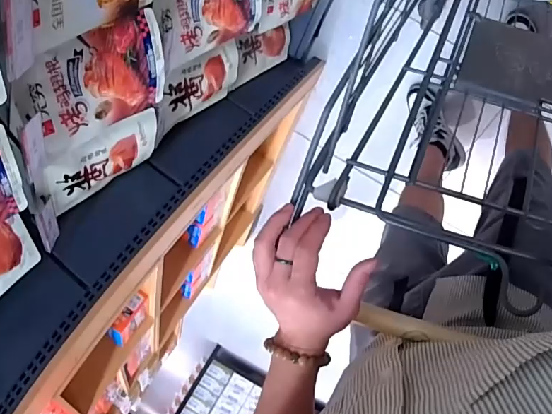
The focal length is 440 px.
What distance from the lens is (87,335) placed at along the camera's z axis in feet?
2.380

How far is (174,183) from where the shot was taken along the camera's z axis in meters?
0.911

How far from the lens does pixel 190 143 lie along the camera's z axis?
97.8cm

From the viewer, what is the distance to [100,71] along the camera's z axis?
1.890ft

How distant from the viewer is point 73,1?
465 millimetres

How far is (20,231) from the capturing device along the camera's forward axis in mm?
614

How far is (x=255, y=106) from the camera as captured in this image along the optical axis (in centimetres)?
112.1

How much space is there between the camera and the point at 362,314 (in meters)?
0.431

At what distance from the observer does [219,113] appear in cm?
105.7
